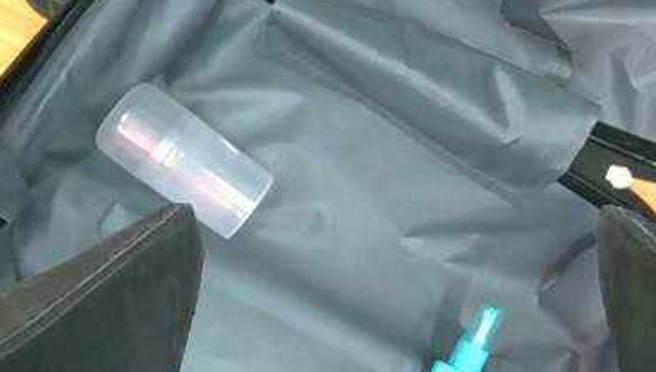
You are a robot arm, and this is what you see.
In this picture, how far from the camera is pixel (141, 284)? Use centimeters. 12.2 cm.
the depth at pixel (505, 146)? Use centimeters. 44.8 cm.
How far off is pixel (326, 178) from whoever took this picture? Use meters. 0.513 m.
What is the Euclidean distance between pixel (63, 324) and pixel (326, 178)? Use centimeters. 41.9 cm.
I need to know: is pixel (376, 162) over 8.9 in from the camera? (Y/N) Y.
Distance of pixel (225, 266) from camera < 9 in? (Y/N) N.
